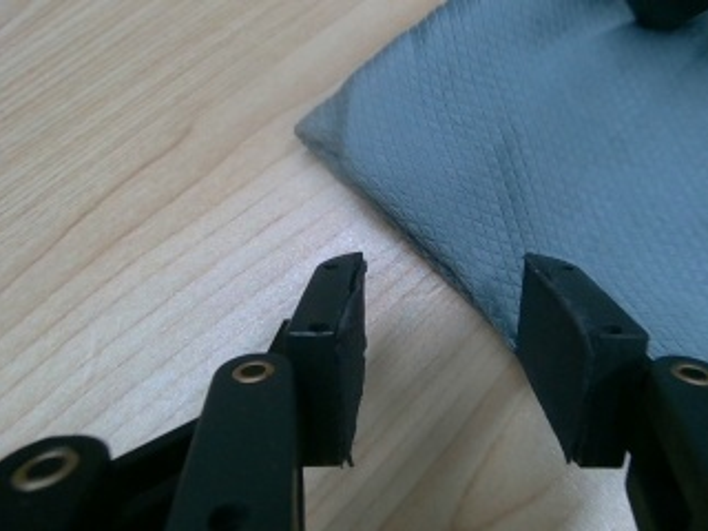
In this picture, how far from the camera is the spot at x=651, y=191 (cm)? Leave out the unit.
11.8
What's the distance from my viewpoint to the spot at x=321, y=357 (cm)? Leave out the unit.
7.3
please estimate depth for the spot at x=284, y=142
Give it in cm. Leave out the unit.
14.3
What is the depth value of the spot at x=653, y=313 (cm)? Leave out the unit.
10.1
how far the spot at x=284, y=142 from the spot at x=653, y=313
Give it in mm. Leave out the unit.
107
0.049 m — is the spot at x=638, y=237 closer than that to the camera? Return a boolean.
false
